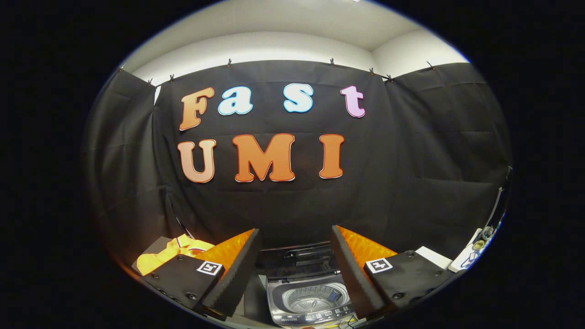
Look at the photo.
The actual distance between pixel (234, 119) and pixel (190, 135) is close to 13.1 in.
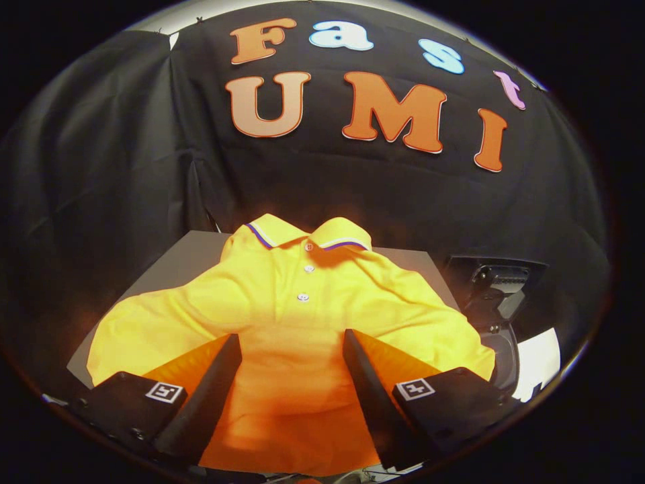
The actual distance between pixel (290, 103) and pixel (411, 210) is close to 25.4 in.
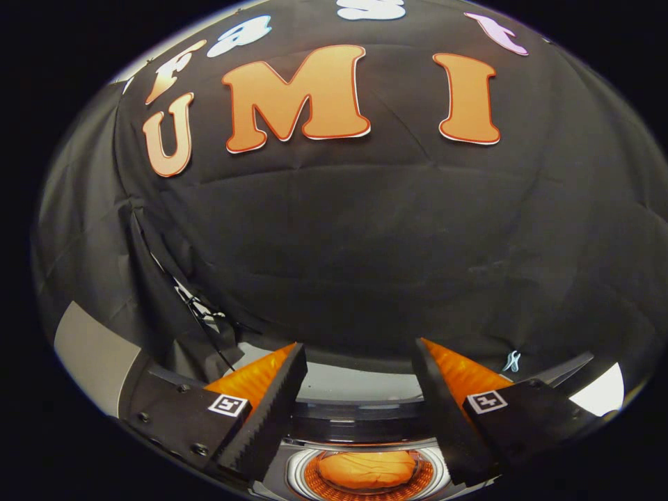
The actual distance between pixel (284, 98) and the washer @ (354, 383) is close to 52.8 in.
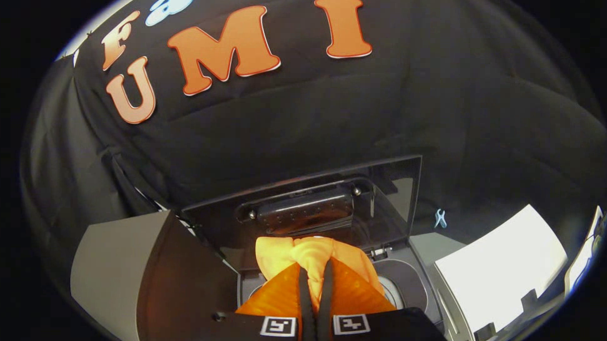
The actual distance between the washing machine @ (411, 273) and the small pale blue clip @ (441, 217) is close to 37.2 in.
